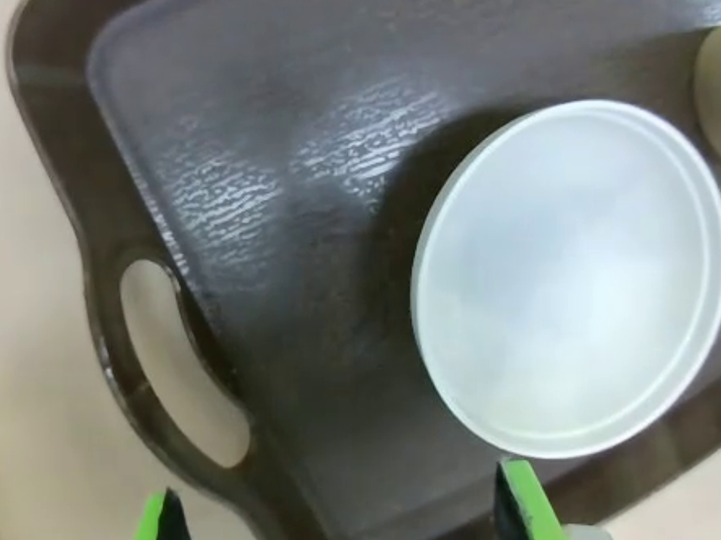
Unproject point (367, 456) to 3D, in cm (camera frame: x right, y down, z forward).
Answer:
(0.4, 7.8, 23.9)

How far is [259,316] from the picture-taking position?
213 mm

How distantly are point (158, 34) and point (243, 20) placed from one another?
30 millimetres

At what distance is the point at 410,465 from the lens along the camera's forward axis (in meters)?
0.246

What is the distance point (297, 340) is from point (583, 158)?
0.125 metres

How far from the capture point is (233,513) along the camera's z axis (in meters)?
0.229

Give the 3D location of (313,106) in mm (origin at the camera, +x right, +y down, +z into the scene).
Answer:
(-16, -58, 203)

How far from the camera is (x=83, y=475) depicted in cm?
20.7

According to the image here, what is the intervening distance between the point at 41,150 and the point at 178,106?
4.9 cm

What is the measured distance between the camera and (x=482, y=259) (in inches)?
8.20

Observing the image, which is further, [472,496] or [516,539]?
[472,496]

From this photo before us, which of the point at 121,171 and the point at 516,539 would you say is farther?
the point at 121,171

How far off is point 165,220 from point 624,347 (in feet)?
0.576

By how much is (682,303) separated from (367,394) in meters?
0.129

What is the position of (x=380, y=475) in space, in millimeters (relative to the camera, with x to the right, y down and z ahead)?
(10, 88, 243)

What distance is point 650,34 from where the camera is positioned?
0.770ft

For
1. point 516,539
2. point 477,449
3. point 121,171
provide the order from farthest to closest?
1. point 477,449
2. point 121,171
3. point 516,539

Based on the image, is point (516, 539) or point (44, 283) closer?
point (516, 539)

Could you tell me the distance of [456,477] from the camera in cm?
25.4

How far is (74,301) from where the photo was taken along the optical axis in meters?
0.193

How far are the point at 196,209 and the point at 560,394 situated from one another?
0.149m

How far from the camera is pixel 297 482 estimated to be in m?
0.233

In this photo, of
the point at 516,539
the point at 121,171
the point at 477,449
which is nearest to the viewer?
the point at 516,539
